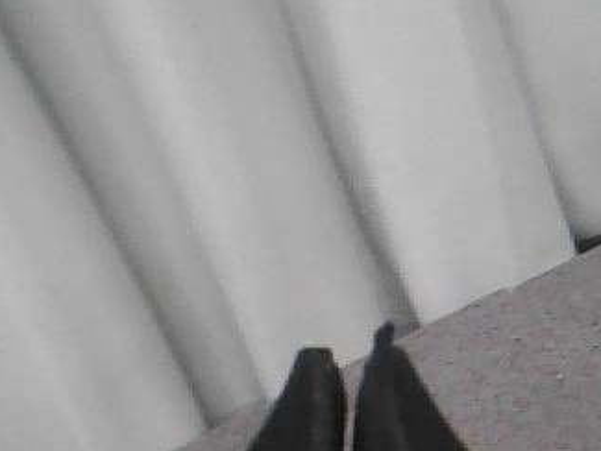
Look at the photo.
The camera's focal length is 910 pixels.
How far is point column 282, row 283 from where the picture was taken? (in inches) Round it. Number only.
22
What is the distance between the camera and point column 265, row 207? (in inches) Round it. Number only.
21
Depth to point column 302, row 34, please. (in inches) Round it. Number only.
21
Can you tell me whether point column 250, row 50 or point column 489, row 263 is closer to the camera?
point column 250, row 50
How far does point column 259, row 195 lie from the point of view of this shot? (in inches) Round it. Number only.
21
Report the depth value at point column 256, row 180. (in inches) Round it. Number only.
20
Say how far point column 489, row 263 is from point column 282, row 283. (in inches) Round it. Number only.
6
